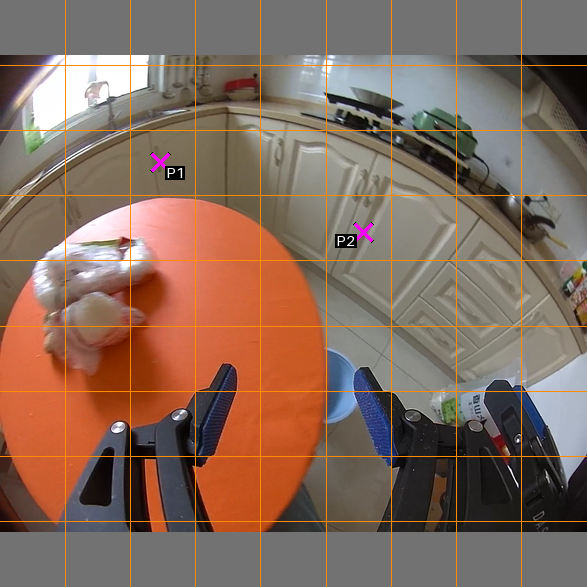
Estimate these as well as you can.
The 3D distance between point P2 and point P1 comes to 35.8 inches.
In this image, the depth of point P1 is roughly 27.2 inches.
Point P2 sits 32.6 inches from the camera.
